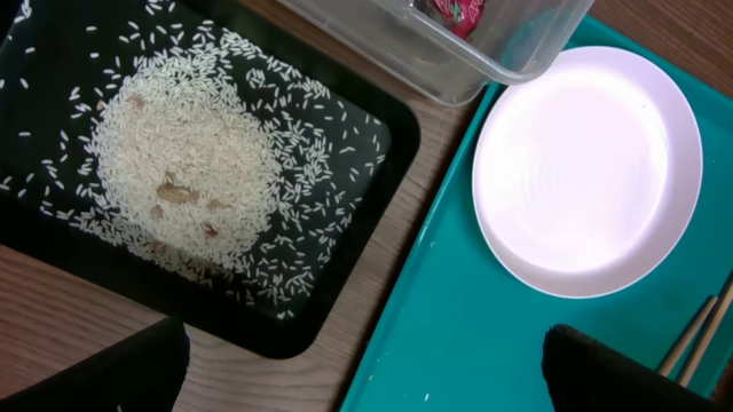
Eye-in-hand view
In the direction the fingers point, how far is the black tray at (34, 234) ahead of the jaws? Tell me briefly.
Close to 5.3 in.
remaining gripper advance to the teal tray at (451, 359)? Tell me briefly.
The teal tray at (451, 359): 5.7 in.
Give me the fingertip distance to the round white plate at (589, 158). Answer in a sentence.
I'd put it at 10.8 in.
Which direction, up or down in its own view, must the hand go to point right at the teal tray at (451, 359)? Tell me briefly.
Down, toward the teal tray at (451, 359).
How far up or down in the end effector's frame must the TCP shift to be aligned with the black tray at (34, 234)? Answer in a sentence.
Move the gripper 1.9 in down.
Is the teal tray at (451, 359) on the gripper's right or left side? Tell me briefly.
Right, as far as I can tell.
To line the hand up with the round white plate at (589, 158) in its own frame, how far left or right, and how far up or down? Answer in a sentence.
Move 6.9 in right and 0.8 in down.
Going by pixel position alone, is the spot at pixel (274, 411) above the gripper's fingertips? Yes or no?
No.
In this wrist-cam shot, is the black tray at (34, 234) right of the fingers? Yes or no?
no
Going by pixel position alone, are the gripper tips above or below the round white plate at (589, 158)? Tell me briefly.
In the camera image, the gripper tips are below the round white plate at (589, 158).
